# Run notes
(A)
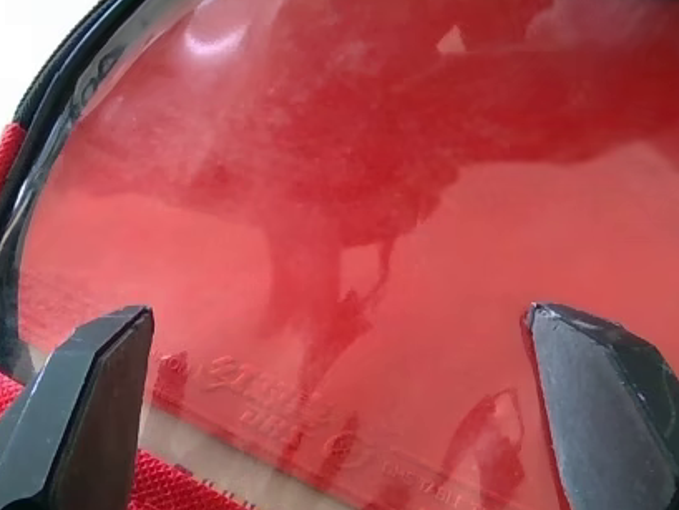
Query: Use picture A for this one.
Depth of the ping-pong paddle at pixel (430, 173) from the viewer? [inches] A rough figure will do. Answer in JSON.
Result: {"value_in": 6}
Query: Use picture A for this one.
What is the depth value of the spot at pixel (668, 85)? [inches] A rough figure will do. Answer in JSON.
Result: {"value_in": 6}
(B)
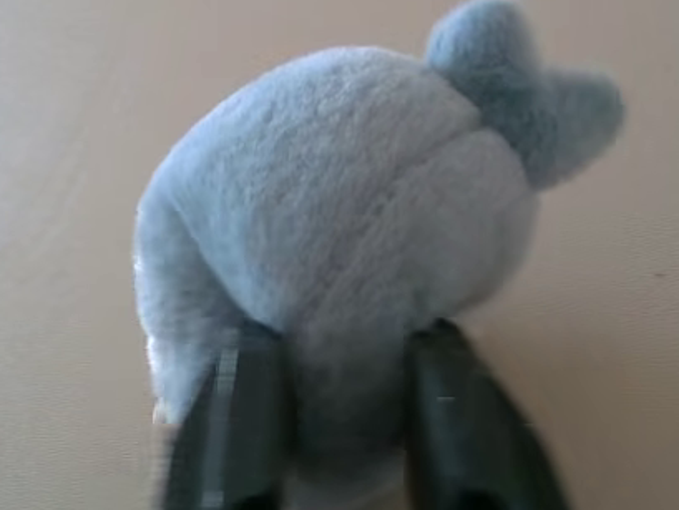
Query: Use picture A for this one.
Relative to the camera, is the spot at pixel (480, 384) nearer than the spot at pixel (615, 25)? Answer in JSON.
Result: {"value": true}
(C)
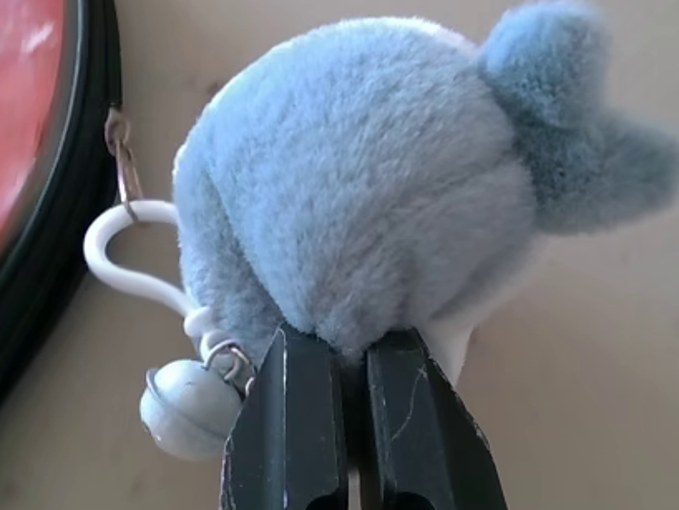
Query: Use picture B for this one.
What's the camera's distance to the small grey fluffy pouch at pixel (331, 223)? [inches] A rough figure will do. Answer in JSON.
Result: {"value_in": 4}
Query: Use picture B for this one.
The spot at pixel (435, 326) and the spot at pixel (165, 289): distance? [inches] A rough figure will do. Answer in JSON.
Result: {"value_in": 2}
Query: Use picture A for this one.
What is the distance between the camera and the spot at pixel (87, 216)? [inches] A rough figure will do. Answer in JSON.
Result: {"value_in": 6}
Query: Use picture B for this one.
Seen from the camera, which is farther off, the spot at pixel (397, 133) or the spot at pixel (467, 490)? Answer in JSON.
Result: {"value": "spot at pixel (397, 133)"}
